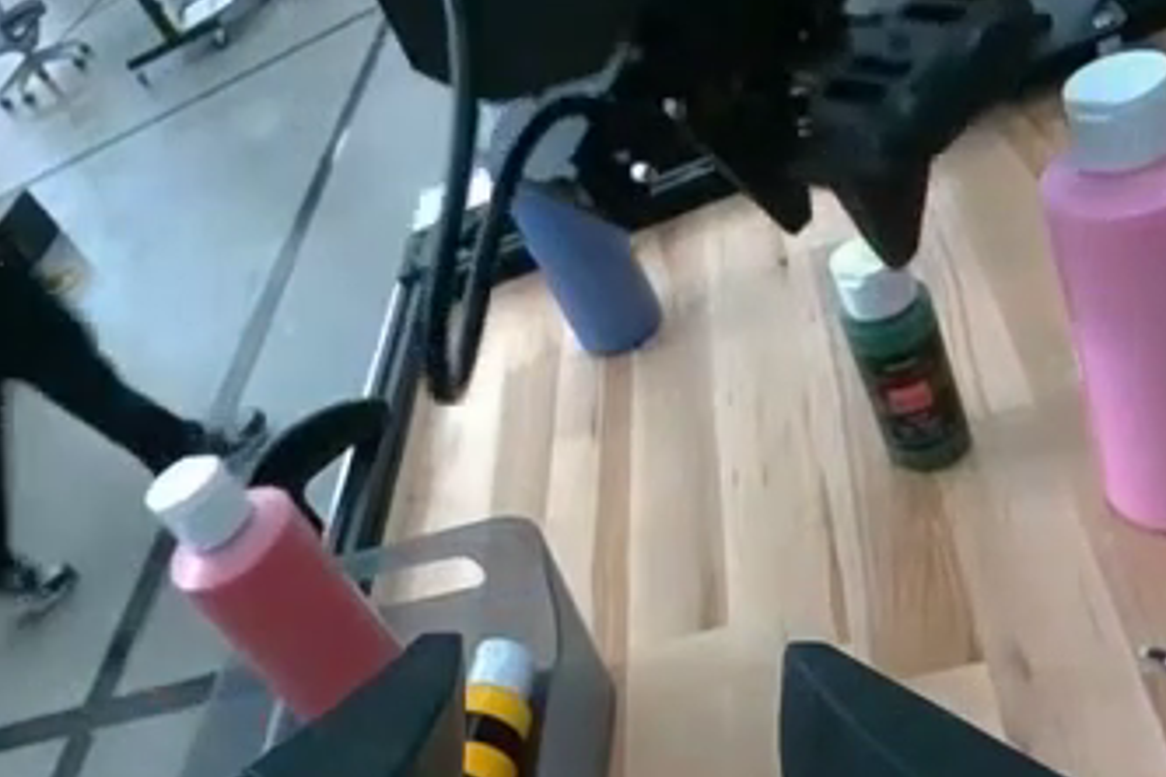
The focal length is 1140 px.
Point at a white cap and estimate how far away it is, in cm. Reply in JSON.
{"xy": [1122, 96], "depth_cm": 30.0}
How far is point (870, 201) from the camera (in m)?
0.351
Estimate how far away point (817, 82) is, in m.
0.306
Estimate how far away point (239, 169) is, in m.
4.102
